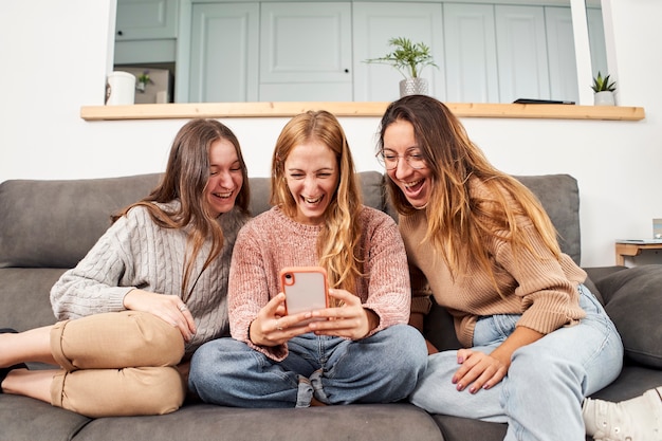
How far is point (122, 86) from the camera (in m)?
1.618
